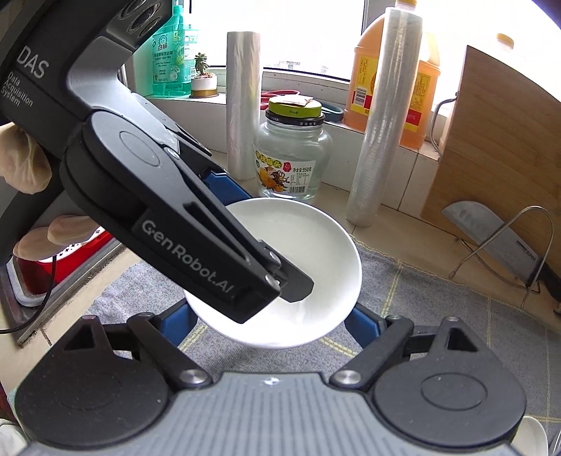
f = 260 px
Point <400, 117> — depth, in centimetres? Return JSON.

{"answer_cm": 25.9}

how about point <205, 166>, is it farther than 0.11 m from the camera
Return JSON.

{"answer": true}

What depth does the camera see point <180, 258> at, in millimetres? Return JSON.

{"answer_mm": 72}

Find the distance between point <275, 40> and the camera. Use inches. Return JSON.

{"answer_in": 18.2}

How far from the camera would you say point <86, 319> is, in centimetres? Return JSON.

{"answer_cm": 7.5}

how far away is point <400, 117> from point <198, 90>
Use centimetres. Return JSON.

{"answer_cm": 44.3}

